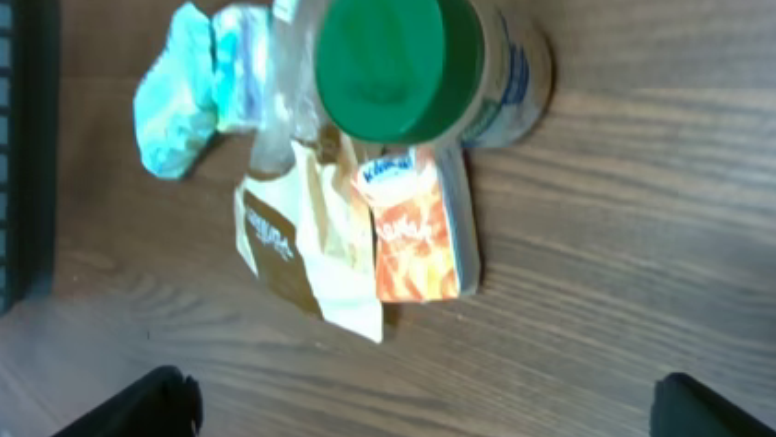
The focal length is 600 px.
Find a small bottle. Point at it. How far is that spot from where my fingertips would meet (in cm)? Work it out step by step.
Where the fingertips would meet: at (435, 401), depth: about 9.5 cm
Small bottle: at (432, 65), depth: about 20.5 cm
Forward = object depth - fingertip depth = 20.5 - 9.5 = 11.0 cm
Right of the fingertips: about -0.1 cm
Down from the fingertips: about -7.5 cm
Distance = sqrt(forward^2 + right^2 + down^2) = sqrt(11.0^2 + (-0.1)^2 + (-7.5)^2) = 13.3 cm
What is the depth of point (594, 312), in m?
0.258
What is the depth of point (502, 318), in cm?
28.6
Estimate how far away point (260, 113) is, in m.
0.361
